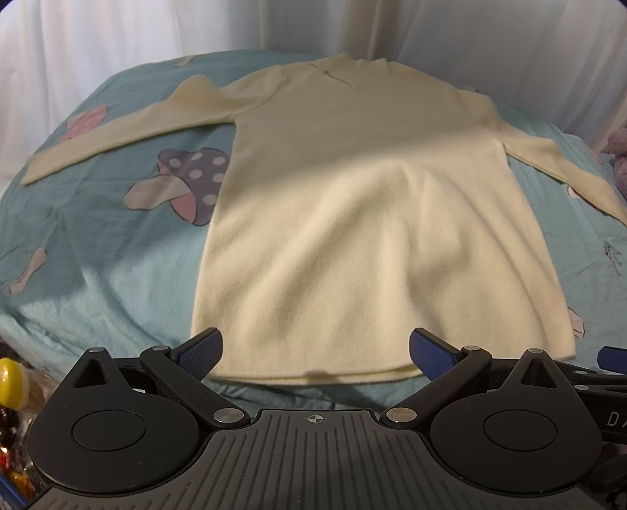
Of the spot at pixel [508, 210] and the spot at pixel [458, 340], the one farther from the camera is the spot at pixel [508, 210].
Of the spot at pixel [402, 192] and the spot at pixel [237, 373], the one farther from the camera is the spot at pixel [402, 192].
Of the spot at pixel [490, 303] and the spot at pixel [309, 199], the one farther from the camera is the spot at pixel [309, 199].
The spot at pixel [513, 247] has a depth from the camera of 24cm.
